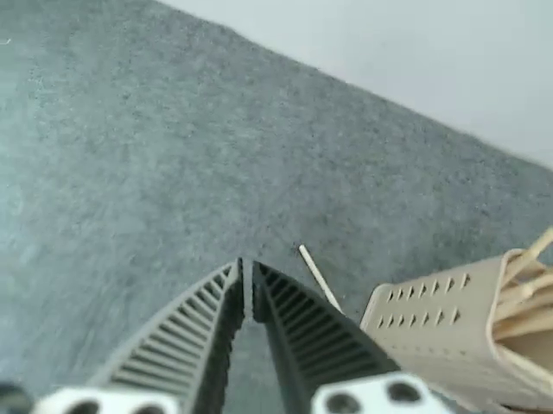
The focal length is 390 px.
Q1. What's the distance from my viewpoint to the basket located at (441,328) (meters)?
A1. 0.260 meters

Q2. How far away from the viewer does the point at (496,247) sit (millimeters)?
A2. 442 millimeters

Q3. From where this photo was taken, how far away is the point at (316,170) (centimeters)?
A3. 40.9 centimeters

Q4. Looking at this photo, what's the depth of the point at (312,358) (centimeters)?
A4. 8.7 centimeters

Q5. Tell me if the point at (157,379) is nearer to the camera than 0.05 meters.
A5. No

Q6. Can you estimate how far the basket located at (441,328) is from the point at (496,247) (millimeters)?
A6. 232 millimeters

